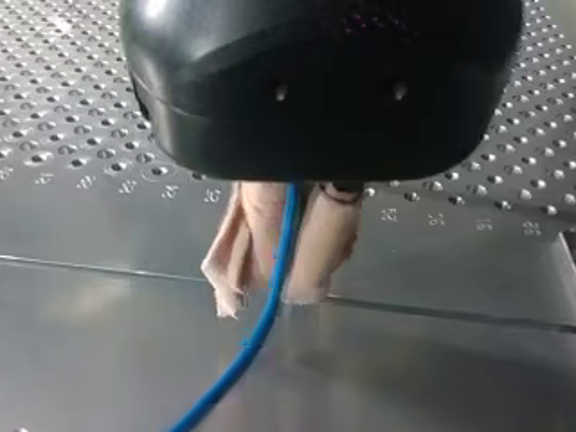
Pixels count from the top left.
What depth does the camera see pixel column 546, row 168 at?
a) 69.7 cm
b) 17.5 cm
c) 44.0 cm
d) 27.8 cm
d) 27.8 cm
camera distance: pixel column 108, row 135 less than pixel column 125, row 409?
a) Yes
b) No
b) No
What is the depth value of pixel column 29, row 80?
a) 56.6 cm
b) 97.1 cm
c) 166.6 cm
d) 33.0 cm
d) 33.0 cm
